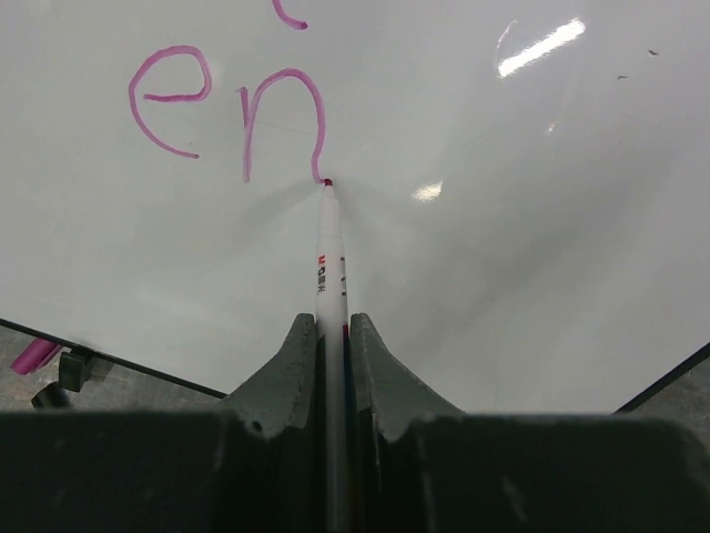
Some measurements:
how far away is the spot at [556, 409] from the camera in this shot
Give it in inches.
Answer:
10.6 inches
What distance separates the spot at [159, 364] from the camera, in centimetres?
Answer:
28.8 centimetres
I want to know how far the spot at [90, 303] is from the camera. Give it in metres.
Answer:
0.260 metres
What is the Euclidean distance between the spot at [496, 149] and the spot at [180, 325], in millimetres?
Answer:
188 millimetres
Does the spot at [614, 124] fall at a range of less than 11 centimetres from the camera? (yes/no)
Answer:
no
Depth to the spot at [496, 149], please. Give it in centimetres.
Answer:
17.9 centimetres
